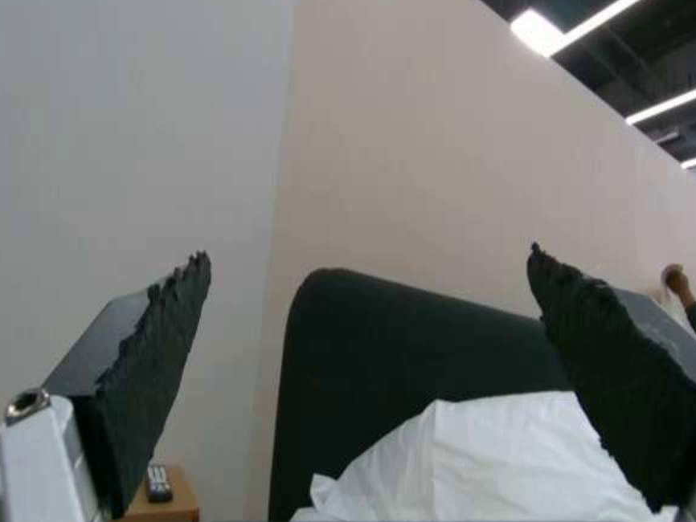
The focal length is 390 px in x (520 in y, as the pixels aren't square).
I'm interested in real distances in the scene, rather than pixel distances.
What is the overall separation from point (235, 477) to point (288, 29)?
1094mm

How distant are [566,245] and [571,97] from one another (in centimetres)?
60.0

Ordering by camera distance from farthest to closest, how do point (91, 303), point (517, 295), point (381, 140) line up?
point (517, 295) → point (381, 140) → point (91, 303)

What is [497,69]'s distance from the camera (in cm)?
183.1

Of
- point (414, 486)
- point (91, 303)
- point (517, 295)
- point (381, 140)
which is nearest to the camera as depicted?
point (414, 486)

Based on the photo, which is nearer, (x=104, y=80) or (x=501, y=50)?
(x=104, y=80)

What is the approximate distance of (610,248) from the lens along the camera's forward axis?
232.9 centimetres

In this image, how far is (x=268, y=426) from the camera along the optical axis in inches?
47.90

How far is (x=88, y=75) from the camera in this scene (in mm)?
1019

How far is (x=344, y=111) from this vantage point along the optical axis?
1415mm

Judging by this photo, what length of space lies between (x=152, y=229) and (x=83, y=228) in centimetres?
16.4

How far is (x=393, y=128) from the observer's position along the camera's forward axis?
4.986ft

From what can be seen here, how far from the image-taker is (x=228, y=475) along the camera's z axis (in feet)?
3.798

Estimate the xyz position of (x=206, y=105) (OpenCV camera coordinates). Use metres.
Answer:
(-0.428, -0.350, 1.172)

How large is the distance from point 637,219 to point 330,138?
7.187 feet

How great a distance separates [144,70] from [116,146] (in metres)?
0.183

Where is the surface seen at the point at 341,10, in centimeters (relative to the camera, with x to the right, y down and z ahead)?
(-2.4, -67.6, 142.1)

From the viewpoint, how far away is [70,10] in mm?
1004

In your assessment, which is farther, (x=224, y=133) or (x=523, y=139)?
(x=523, y=139)

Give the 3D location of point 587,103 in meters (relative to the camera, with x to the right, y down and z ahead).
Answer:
(1.319, -0.652, 2.190)

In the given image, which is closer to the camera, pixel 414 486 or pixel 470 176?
pixel 414 486

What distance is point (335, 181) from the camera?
1.386 metres

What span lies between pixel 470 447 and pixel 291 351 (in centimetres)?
30.0
